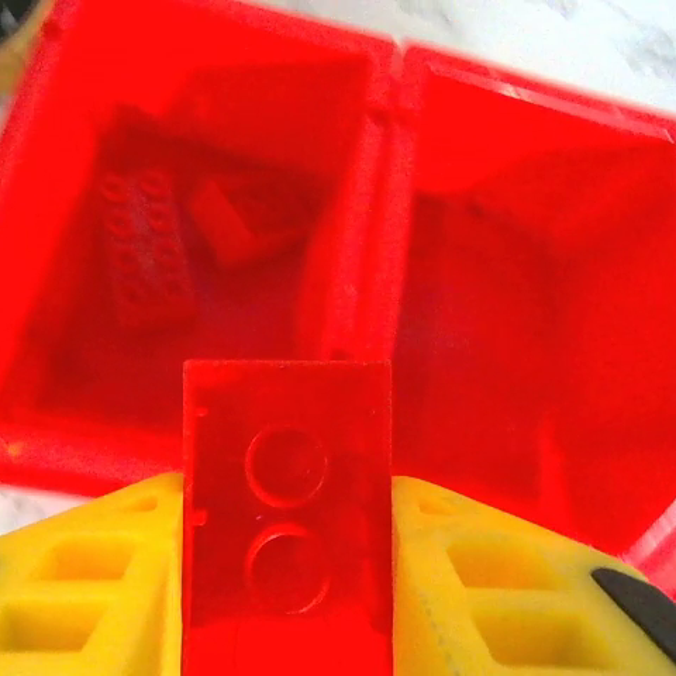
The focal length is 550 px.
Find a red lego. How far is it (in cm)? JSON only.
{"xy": [286, 437], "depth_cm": 8.4}
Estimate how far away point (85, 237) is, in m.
0.232
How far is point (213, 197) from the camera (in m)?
0.233
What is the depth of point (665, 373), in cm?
18.9
